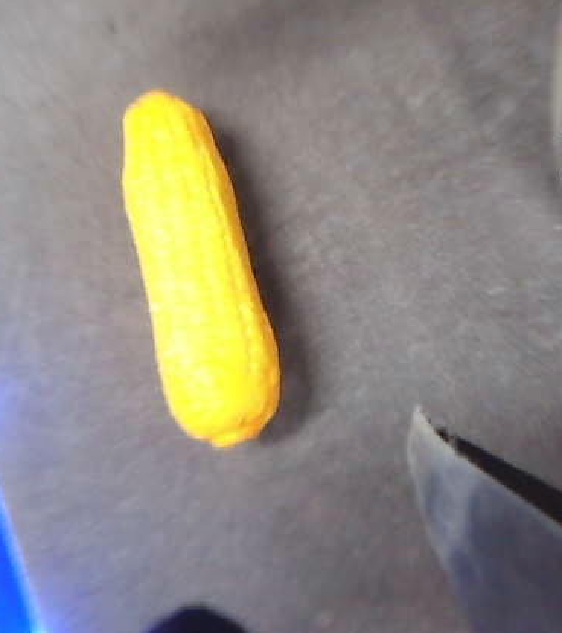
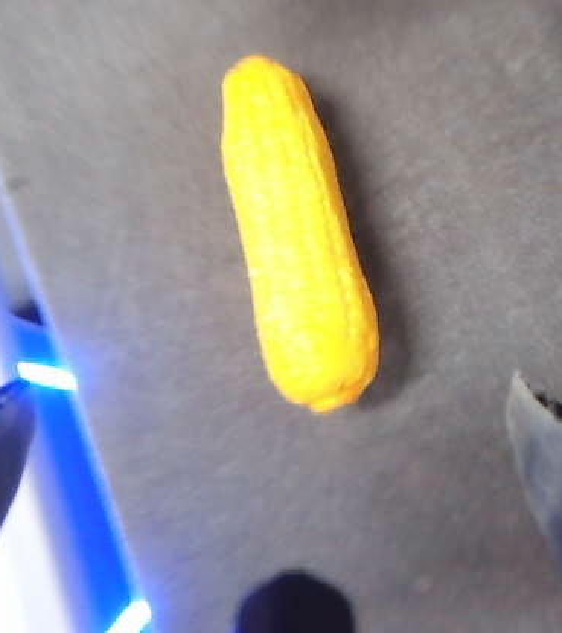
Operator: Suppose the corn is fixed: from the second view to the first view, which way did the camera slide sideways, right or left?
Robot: Right
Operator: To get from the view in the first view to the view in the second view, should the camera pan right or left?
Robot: Left
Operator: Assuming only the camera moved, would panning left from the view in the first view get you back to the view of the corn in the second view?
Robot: Yes
